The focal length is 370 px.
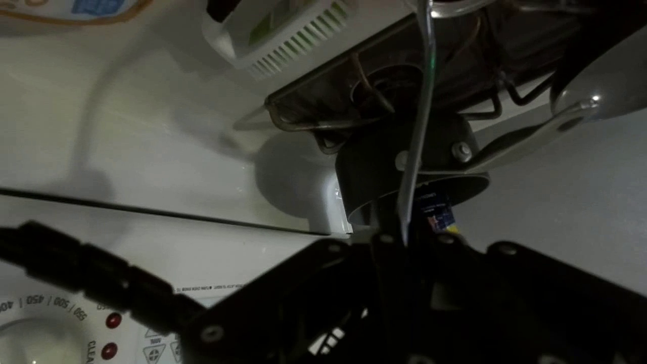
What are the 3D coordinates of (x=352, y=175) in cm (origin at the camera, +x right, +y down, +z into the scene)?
(2.8, -0.8, 39.5)

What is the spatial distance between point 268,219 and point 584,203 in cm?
40.9

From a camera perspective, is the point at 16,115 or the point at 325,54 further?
the point at 325,54

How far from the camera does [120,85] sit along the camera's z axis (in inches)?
11.54

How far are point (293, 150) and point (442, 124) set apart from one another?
0.638 feet

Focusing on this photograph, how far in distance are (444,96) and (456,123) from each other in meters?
0.03

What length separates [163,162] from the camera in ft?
1.13

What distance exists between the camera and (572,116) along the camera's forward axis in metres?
0.19

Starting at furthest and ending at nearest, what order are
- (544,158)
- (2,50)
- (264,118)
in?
(544,158) → (264,118) → (2,50)

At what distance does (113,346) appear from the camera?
0.732 ft

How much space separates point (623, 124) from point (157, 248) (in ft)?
1.82

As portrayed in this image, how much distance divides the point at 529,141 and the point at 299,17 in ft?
0.52

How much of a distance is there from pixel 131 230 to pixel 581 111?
27.8 cm

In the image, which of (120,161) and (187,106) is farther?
(187,106)

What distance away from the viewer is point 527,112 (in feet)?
1.69

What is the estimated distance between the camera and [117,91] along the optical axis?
0.29 meters

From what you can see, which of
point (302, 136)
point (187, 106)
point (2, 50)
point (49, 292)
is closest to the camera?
point (49, 292)

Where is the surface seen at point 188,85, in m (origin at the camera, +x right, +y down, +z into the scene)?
(-0.121, -0.086, 0.327)

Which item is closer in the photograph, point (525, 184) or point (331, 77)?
point (331, 77)

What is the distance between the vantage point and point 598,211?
475 millimetres

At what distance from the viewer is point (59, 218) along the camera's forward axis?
0.726 feet

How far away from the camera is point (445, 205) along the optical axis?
0.43 metres

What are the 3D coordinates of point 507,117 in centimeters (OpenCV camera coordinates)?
(25.2, -9.3, 51.7)
